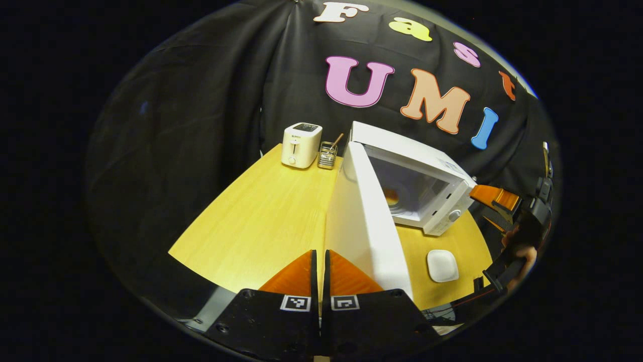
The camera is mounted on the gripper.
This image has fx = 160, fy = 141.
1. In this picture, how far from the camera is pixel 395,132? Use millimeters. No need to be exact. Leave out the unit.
685
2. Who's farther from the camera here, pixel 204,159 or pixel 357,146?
pixel 204,159
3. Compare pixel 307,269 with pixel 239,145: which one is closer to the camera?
pixel 307,269
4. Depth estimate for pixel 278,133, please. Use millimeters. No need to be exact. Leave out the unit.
811
